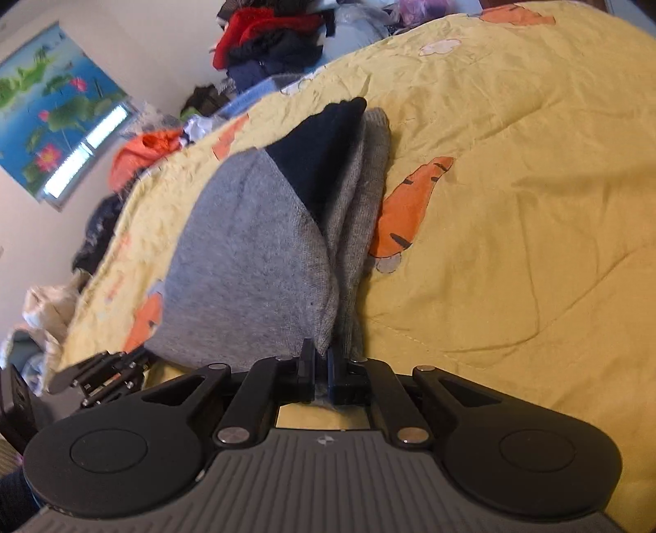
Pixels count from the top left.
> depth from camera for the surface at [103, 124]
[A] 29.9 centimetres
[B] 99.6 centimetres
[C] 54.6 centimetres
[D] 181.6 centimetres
[D] 181.6 centimetres
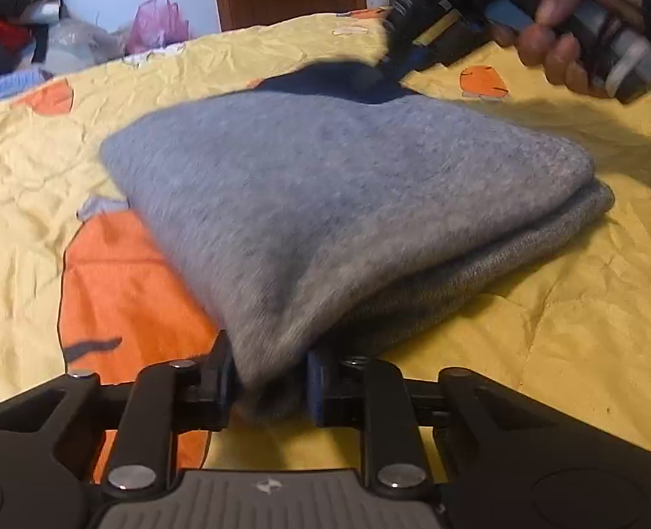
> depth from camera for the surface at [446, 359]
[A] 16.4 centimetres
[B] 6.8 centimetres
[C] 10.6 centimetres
[A] 16.4 centimetres
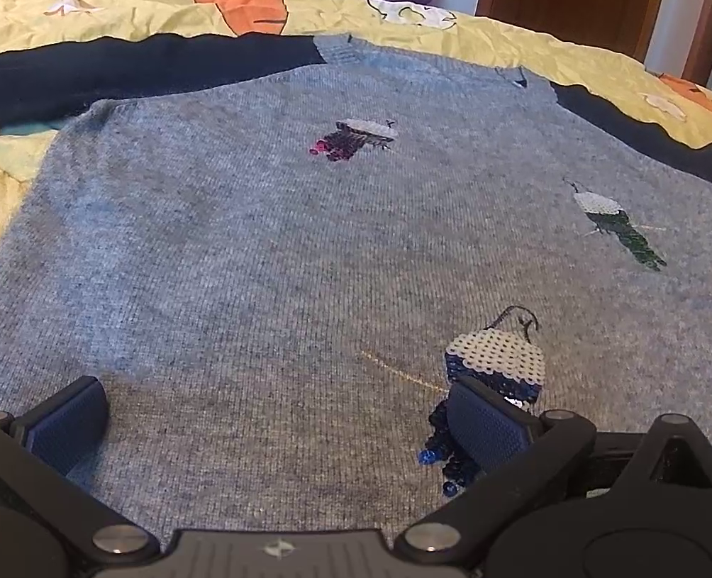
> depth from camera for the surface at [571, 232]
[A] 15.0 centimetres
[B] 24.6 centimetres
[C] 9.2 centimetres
[B] 24.6 centimetres
